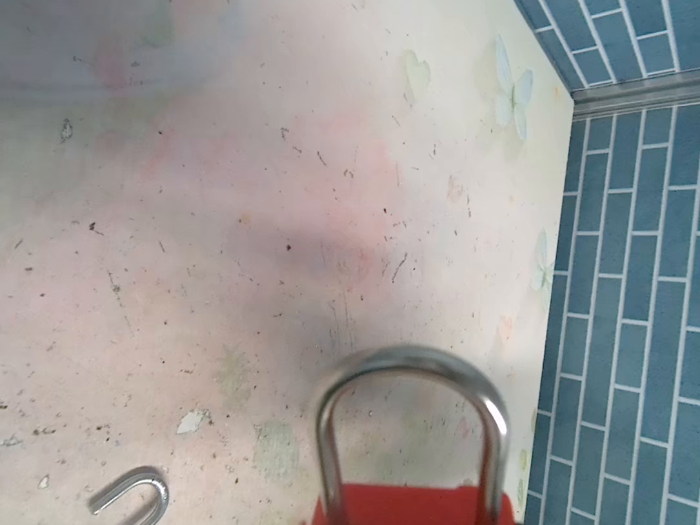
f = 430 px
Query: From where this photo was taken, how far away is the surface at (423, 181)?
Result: 36.7 cm
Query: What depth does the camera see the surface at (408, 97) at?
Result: 34.8 cm
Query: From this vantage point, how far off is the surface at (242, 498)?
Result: 25.7 cm
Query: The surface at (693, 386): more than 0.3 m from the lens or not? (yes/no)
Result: yes
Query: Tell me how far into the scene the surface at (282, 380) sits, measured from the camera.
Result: 27.4 cm
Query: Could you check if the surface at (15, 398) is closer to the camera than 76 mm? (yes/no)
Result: no
